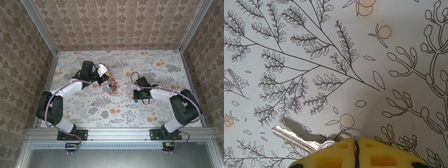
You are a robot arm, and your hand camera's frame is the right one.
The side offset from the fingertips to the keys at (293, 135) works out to 1.7 inches left.
